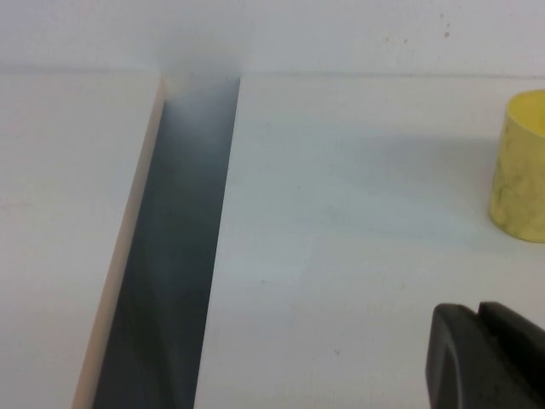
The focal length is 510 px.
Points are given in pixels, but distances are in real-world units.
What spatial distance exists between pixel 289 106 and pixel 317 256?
0.216 metres

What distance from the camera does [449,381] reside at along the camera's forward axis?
3.81 inches

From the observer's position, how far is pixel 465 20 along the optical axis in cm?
54.0

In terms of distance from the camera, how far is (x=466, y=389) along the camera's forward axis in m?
0.077

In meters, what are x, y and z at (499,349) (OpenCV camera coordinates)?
(0.040, 0.024, 0.089)

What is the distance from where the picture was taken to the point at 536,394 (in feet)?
0.249

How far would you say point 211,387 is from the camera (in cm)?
27.7

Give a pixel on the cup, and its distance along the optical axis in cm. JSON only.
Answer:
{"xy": [519, 166], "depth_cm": 33.4}

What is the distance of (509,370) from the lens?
8.2 centimetres

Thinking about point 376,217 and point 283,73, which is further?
point 283,73

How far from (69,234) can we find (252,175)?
0.149 m

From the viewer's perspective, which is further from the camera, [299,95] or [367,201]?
[299,95]

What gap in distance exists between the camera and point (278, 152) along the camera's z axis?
0.454 meters

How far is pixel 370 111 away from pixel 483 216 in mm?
173

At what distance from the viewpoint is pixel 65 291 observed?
32.9 cm

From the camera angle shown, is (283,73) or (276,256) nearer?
(276,256)

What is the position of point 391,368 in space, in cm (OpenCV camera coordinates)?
(6.7, 8.7, 28.5)

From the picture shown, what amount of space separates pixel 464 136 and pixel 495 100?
0.091 m
